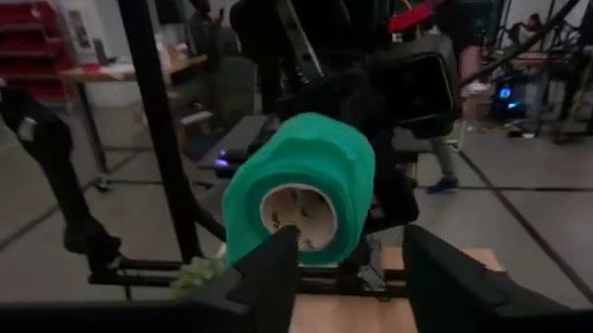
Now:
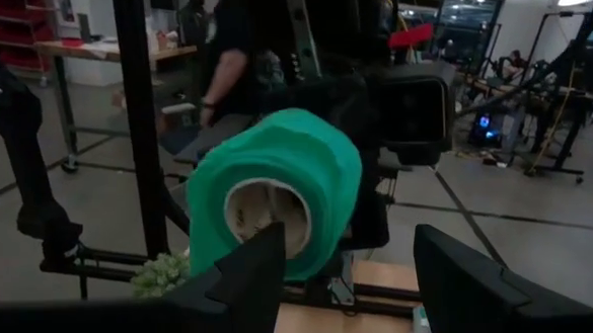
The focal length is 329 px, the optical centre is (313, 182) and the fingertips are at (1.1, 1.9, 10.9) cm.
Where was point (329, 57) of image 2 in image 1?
[329, 53]
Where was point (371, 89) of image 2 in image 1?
[372, 77]
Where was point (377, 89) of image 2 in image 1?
[379, 74]
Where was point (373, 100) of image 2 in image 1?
[377, 85]
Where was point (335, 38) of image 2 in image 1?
[329, 34]
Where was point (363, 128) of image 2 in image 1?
[370, 113]
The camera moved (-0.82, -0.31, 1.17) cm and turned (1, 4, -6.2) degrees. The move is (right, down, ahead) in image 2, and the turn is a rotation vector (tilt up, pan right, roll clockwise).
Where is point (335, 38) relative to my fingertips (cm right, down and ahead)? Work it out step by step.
Same point in image 1: (329, 34)
Lens distortion: small
Corrected for the turn = (329, 34) rotated by (-1, -4, 6.2) degrees = (321, 43)
Disparity in x = 321 - 335 = -14 px
Pixels from centre = 321 - 313 = 8 px
Depth = (focal length * move right - pixels from centre * move ahead) / disparity = (329 * (-0.82) - 8 * 1.17) / (-14) = (-269.78 - 9.36) / (-14) = -279.14 / (-14) = 19.9 cm
Right of the camera = (x - centre x) * depth / focal length = (335 - 313) * 19.9 / 329 = 1.3 cm
Down from the camera = (y - centre y) * depth / focal length = (38 - 182) * 19.9 / 329 = -8.7 cm
Offset = (right, down, depth) - fingertips = (1.3, -8.7, 19.9) - (1.1, 1.9, 10.9) = (0.2, -10.6, 9.0) cm
If I closed now, would that point be between the fingertips? no
